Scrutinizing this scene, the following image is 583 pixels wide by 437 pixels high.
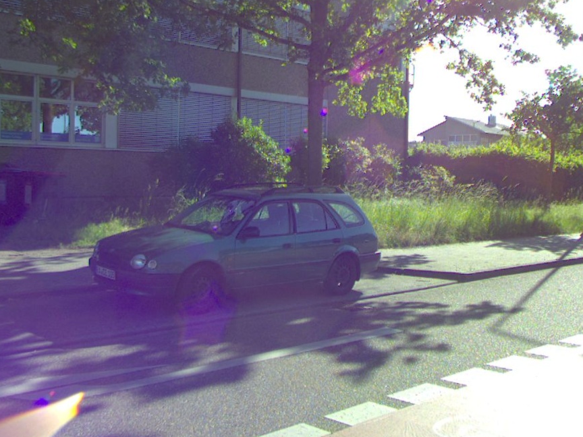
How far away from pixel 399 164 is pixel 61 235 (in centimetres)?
1745

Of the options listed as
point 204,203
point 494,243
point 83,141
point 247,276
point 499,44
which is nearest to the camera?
point 247,276

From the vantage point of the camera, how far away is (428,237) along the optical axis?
1585 centimetres

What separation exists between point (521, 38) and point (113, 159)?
41.8 ft

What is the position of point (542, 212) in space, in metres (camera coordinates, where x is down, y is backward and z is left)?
(-0.20, -22.49, -8.13)

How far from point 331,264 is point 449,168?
22.4 meters

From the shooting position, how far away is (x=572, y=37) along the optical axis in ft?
56.0

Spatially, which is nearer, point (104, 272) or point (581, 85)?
point (104, 272)

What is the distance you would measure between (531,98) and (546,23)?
7.99 m

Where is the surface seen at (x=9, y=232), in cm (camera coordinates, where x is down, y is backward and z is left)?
(27, -1296, 559)

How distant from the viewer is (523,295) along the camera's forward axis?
968 centimetres

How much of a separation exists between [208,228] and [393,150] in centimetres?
2458

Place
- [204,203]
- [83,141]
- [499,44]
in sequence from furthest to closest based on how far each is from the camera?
[83,141] → [499,44] → [204,203]

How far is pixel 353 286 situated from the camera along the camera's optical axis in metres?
9.64

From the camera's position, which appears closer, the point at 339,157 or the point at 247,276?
the point at 247,276

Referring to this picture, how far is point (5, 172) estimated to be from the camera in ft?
52.4

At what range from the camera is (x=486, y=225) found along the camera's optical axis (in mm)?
17811

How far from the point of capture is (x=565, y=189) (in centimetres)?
3032

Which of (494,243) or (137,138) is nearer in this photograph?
(494,243)

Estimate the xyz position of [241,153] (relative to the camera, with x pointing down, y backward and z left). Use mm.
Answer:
(-1708, -18133, 1374)

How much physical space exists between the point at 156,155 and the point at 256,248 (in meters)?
13.0

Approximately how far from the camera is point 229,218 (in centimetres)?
976

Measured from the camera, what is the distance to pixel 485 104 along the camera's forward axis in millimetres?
19301
